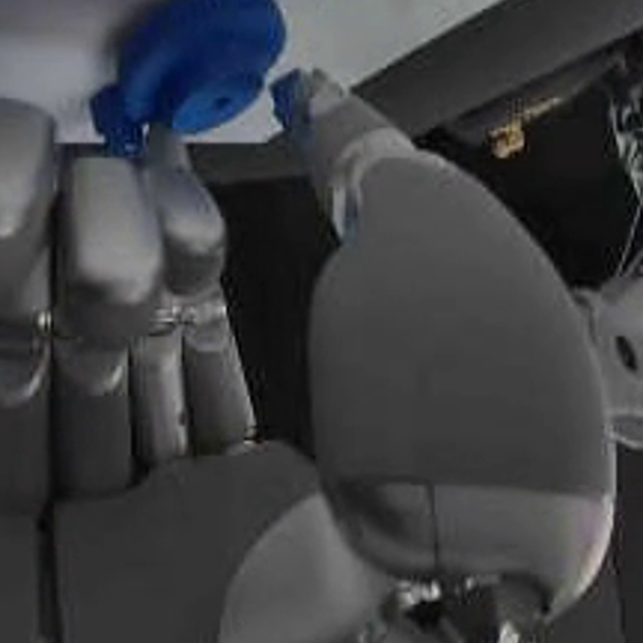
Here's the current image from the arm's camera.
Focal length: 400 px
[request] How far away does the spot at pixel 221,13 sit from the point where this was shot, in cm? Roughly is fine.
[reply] Roughly 10 centimeters.
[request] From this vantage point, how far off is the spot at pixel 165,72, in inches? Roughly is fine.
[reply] Roughly 4 inches.
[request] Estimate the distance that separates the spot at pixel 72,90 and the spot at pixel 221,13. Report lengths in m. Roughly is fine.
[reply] Roughly 0.07 meters.
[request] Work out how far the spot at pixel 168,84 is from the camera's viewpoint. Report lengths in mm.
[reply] Roughly 110 millimeters.
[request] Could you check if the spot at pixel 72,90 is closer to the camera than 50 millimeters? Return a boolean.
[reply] False
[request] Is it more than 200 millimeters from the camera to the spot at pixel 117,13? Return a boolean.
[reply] False
